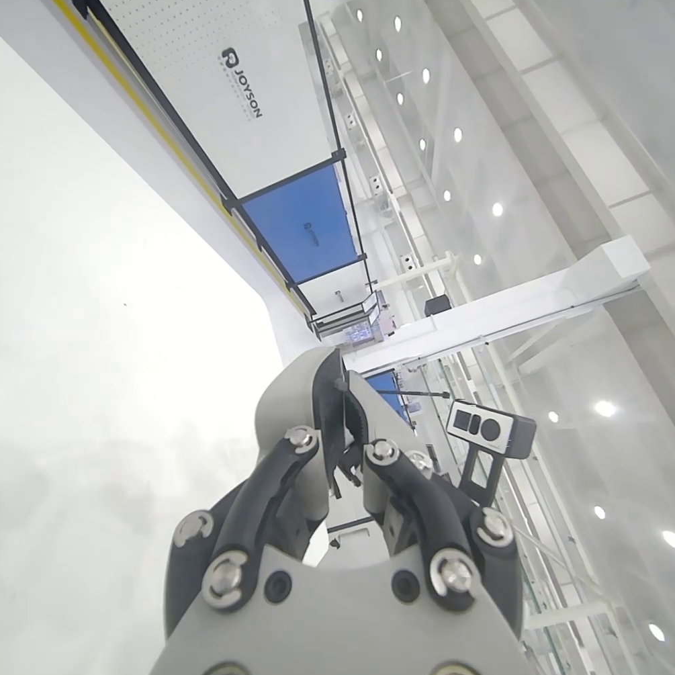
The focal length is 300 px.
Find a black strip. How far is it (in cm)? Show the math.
Pixel: (339, 155)
Edges: (226, 206), (345, 153)
Apparent span = √((345 - 226)² + (206 - 153)²) = 130 px
Physical span ≈ 79.9 cm
Distance = focal length × physical span / apparent span = 300 × 79.9 / 130 = 184.4 cm
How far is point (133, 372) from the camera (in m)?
0.271
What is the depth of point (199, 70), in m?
1.324
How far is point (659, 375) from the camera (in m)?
2.847
